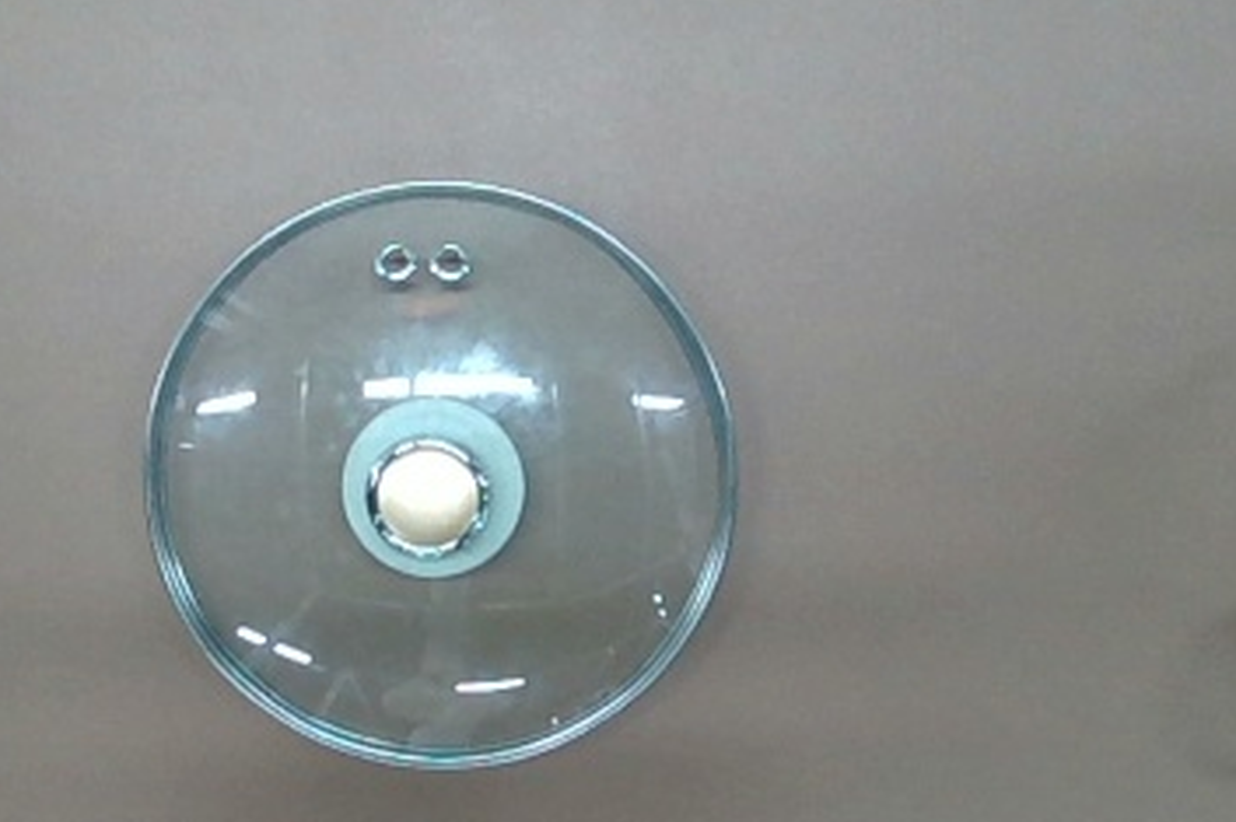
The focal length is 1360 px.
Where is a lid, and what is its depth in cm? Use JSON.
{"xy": [442, 456], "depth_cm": 50.9}
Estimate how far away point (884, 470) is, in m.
0.546
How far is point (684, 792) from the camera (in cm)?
56.5
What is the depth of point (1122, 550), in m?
0.546
